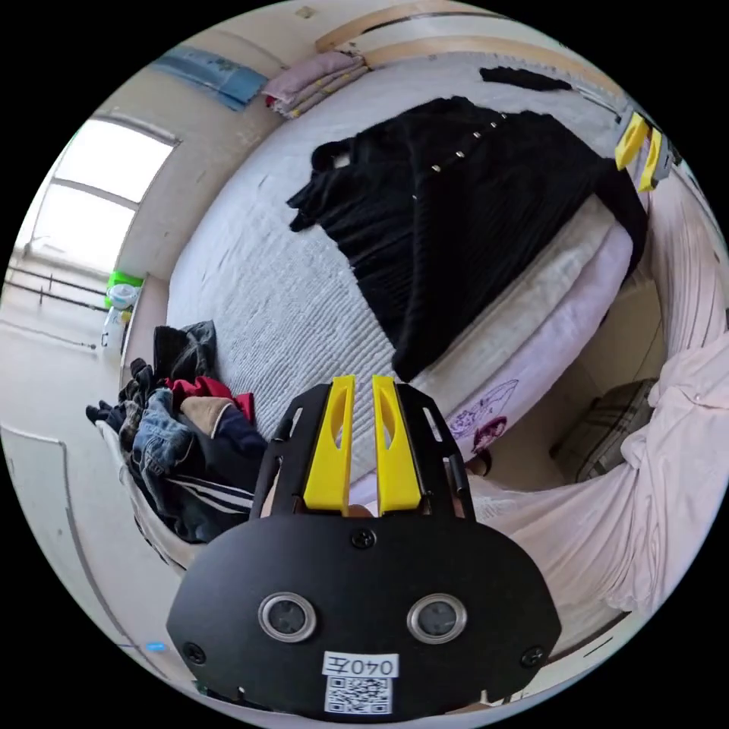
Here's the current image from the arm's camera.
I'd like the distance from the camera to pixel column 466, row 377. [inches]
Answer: 7.9 inches
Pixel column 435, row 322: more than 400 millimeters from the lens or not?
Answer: no
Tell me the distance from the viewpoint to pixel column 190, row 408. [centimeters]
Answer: 32.7 centimeters
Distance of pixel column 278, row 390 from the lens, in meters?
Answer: 0.322 meters
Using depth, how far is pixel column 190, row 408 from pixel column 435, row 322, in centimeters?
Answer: 44.9 centimeters
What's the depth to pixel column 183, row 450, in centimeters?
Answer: 23.6 centimeters
